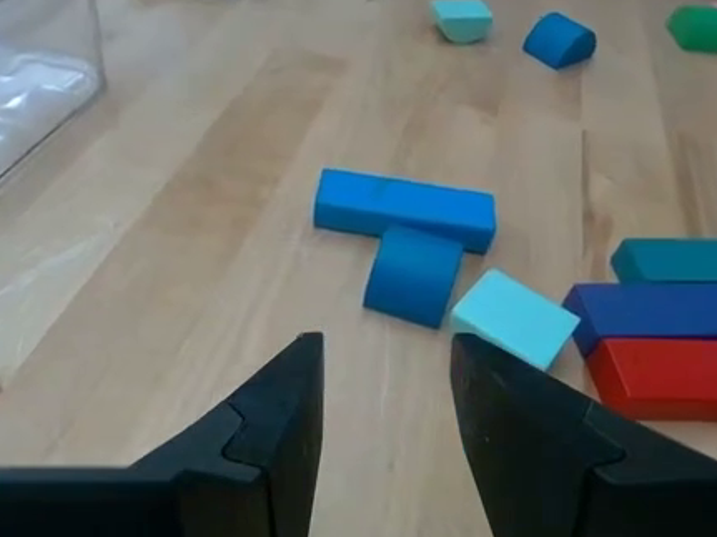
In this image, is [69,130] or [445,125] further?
[445,125]

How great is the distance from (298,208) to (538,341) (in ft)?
0.378

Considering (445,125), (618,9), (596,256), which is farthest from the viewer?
(618,9)

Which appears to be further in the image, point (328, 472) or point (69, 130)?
point (69, 130)

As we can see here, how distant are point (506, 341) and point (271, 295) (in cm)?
8.7

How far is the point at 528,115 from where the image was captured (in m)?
0.308

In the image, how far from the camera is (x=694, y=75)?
1.177 ft

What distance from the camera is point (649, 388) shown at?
0.587 ft

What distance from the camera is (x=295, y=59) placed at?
32.5 cm

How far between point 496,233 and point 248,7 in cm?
24.6

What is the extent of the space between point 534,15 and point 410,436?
0.345m

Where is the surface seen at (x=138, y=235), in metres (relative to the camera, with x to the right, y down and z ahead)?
(-0.091, -0.014, 0.219)

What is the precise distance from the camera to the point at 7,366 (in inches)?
6.85

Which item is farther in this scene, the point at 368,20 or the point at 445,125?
the point at 368,20

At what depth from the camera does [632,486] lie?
0.051 meters

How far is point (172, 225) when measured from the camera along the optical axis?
8.84 inches

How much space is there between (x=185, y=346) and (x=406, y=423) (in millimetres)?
81

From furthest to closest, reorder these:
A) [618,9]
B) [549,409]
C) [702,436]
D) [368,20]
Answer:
[618,9] > [368,20] > [702,436] > [549,409]

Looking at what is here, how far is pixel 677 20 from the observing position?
15.48 inches

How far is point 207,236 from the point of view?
0.222 metres

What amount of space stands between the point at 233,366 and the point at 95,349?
48 millimetres

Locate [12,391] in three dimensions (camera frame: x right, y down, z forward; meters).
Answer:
(-0.112, 0.040, 0.168)

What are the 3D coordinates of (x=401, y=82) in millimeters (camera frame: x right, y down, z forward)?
(25, -110, 319)
